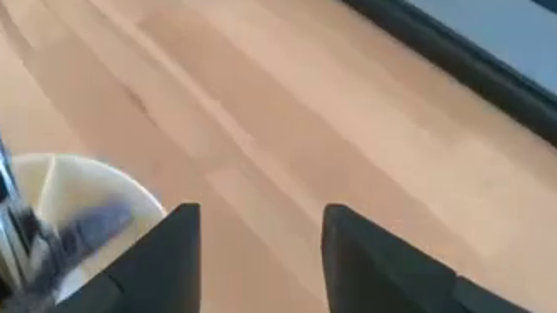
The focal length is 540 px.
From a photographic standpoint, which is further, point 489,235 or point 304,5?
point 304,5

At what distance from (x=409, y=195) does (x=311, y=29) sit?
166mm

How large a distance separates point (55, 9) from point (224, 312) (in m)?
0.308

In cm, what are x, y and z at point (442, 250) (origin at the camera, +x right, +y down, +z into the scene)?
(9.7, 5.7, 34.1)

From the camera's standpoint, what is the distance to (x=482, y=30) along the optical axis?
170.9 centimetres

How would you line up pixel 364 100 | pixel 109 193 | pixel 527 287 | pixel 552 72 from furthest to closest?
pixel 552 72 → pixel 364 100 → pixel 527 287 → pixel 109 193

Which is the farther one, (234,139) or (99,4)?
(99,4)

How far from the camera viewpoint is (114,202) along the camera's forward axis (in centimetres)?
26.8

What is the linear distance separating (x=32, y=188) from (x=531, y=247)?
289mm

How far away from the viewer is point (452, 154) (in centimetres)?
38.2

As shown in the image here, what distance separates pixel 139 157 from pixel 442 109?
219 millimetres

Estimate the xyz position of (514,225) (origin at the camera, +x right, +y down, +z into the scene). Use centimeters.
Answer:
(14.3, 4.2, 35.3)

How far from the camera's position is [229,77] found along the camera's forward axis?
41.5 cm

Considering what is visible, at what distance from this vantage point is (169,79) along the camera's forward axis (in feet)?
1.353

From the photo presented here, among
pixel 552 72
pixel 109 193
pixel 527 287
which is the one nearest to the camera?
pixel 109 193

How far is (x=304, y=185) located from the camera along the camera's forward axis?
0.362 meters

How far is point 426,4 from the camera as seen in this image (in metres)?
1.774

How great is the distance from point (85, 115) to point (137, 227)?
154 mm

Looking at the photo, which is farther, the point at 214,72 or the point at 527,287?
the point at 214,72

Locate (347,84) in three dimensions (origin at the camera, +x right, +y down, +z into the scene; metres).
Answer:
(0.050, -0.055, 0.414)

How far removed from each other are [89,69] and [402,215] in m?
0.259

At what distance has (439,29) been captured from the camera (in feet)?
1.394

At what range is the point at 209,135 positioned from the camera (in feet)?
1.255
